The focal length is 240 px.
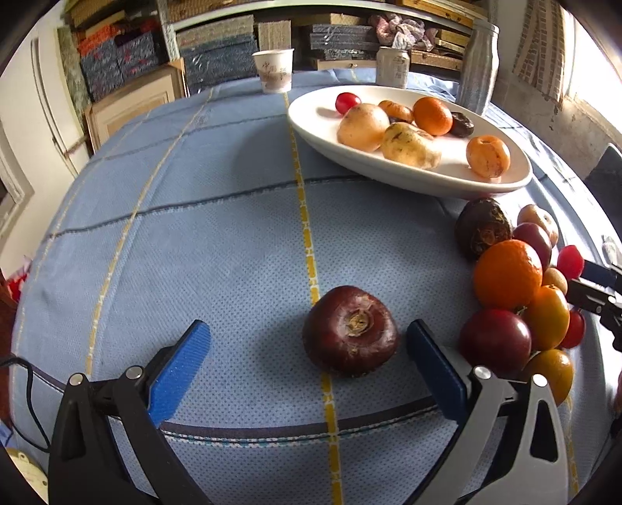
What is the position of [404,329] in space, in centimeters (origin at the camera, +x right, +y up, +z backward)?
(5.0, -3.7, -11.2)

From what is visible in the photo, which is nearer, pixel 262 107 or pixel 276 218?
pixel 276 218

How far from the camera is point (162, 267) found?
0.14m

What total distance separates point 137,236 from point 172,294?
0.08m

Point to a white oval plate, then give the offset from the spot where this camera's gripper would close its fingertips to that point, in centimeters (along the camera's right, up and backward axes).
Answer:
[408,180], offset (6.1, 8.1, 0.0)

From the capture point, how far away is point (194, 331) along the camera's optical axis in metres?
0.10

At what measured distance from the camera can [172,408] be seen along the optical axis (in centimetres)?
6.5

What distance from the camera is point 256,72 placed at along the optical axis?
3.095 ft

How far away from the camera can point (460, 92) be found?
1.018 ft

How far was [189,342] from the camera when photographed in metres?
0.09

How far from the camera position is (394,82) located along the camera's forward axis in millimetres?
346

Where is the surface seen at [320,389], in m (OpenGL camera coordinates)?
(0.006, -0.061, -0.097)

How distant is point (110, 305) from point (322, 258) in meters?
0.15

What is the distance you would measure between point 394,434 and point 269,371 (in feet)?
0.22

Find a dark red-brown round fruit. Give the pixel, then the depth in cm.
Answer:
(350,330), 9.5 cm

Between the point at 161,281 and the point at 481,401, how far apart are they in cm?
17.5

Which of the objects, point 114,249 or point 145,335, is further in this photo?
point 114,249

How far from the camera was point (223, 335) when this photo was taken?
0.375 feet

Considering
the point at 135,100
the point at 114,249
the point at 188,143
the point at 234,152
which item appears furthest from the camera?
the point at 135,100
